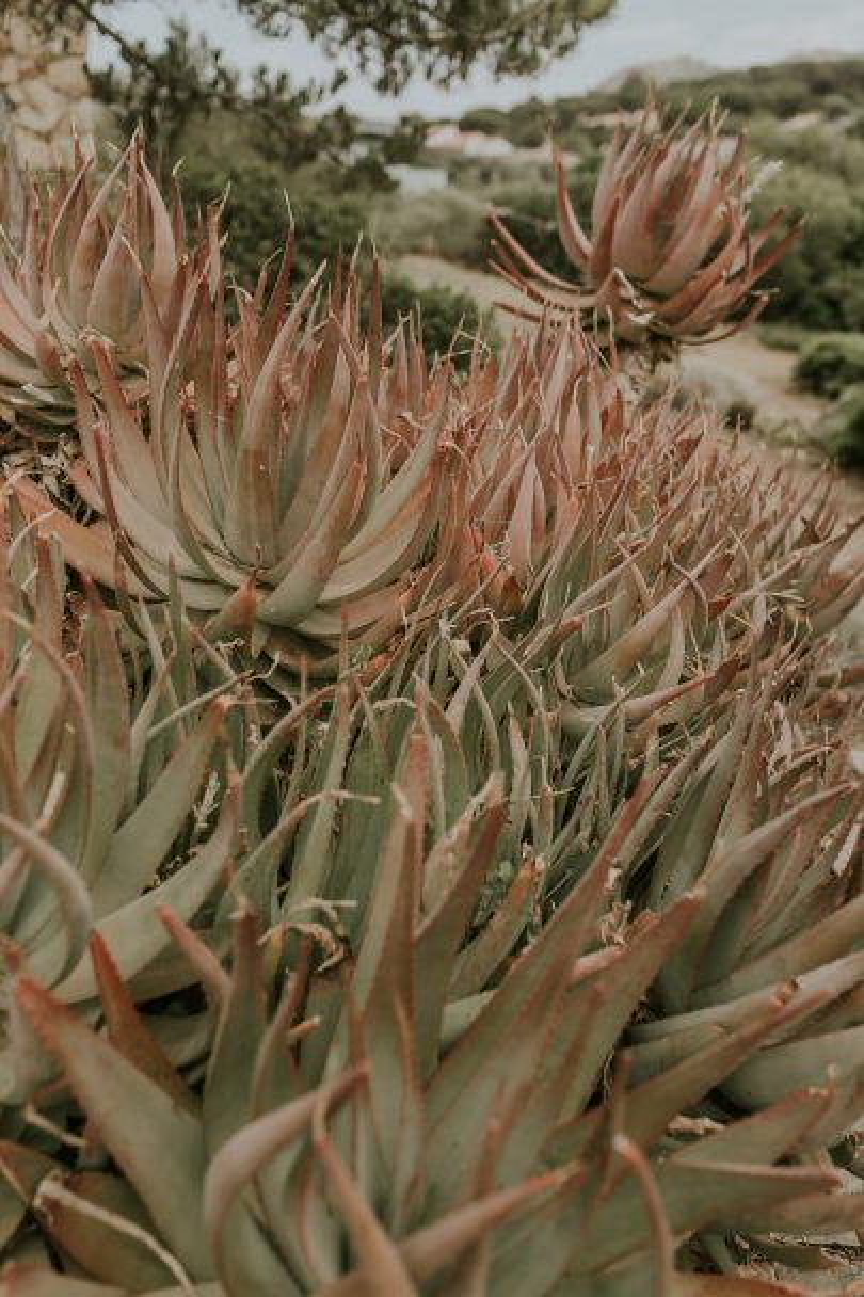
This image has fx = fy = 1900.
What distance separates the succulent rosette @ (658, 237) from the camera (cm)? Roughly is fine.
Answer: 325
